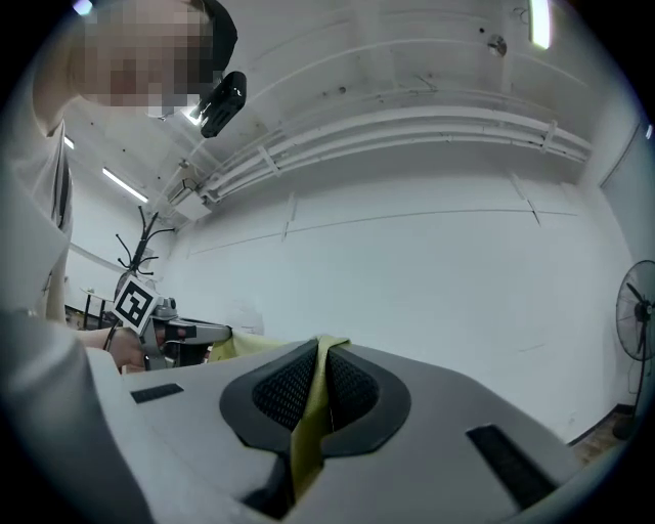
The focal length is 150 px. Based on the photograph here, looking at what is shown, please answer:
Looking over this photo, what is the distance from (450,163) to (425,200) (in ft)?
2.160

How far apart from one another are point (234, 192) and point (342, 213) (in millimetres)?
2421

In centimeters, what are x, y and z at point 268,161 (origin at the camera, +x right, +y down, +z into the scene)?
(-59.1, -102.6, 132.6)

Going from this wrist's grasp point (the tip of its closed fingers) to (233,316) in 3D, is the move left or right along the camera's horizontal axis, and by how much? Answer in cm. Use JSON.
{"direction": "left", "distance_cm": 77.2}

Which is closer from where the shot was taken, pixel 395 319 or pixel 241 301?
pixel 395 319

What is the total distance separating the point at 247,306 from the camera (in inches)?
46.97

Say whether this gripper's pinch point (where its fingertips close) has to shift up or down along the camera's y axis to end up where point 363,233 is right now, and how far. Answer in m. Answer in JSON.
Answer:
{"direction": "up", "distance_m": 0.294}

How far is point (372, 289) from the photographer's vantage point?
1048mm

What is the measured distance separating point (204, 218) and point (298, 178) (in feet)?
8.121

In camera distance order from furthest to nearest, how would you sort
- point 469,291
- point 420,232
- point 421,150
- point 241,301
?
point 421,150, point 241,301, point 420,232, point 469,291

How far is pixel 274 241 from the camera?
1587 mm

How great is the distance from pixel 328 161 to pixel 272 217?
1.049 meters

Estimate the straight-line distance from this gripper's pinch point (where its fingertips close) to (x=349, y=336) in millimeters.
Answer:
998

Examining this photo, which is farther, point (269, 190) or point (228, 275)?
point (269, 190)

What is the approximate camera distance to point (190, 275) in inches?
83.75

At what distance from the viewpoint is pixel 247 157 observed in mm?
1596

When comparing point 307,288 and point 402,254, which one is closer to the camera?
point 402,254

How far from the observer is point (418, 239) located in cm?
104.2

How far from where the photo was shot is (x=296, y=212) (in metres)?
1.637

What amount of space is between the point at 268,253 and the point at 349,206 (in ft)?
3.107

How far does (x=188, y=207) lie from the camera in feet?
6.883

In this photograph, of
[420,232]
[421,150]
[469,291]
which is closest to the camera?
[469,291]

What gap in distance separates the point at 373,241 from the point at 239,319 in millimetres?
1251

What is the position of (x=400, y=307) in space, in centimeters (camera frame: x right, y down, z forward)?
(47.9, 29.1, 93.1)

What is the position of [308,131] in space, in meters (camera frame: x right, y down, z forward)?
(-0.165, -1.149, 1.095)

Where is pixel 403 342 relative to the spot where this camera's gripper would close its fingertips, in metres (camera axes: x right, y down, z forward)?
(0.484, 0.443, 0.737)

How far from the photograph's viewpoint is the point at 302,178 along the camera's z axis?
1.860 meters
